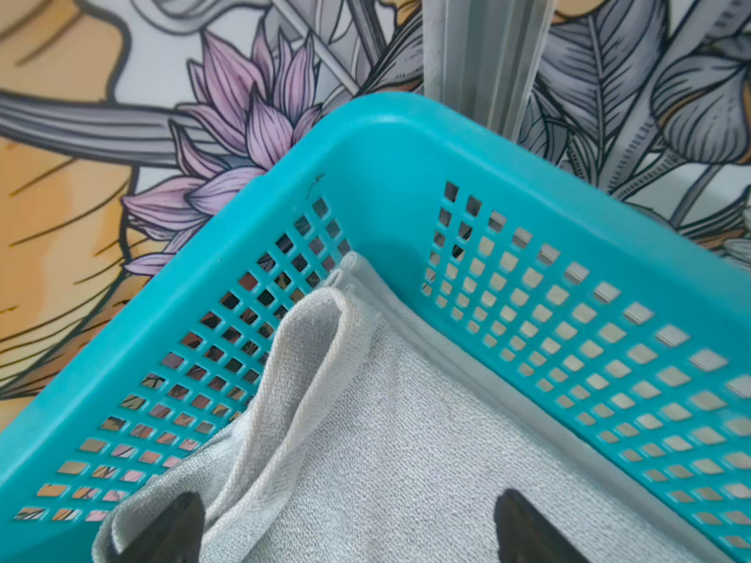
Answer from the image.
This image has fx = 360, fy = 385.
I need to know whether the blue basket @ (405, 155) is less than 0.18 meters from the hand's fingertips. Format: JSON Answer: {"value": true}
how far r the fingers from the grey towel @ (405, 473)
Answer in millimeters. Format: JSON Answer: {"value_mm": 95}
